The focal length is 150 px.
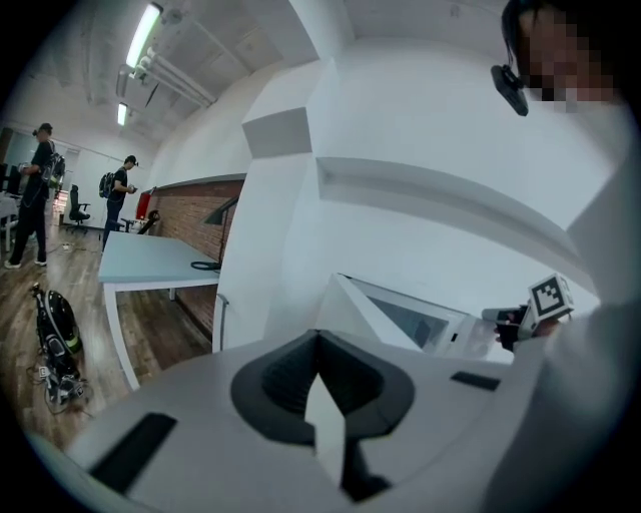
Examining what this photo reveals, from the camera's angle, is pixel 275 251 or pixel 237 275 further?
pixel 237 275

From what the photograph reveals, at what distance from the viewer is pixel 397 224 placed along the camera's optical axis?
647mm

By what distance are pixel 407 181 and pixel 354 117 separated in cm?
41.0

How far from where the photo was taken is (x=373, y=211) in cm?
68.9

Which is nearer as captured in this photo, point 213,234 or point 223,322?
point 223,322

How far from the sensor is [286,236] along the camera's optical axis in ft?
2.034

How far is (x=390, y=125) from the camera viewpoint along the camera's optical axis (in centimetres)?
51.5

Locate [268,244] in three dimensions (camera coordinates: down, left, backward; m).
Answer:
(-0.050, 0.228, -0.651)

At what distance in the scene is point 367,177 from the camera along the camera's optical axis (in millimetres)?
704

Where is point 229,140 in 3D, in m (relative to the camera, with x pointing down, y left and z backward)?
(-0.969, 0.756, -0.970)

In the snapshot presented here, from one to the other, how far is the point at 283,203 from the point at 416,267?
0.653m

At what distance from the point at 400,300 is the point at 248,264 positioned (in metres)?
0.648

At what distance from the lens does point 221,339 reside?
0.674 metres

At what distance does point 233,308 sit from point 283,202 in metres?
0.596

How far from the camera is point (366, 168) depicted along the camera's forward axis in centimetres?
62.7

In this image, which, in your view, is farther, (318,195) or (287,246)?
(318,195)

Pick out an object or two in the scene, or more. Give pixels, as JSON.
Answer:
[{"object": "open microwave", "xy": [420, 320]}]

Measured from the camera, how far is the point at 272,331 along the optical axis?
2.246 ft
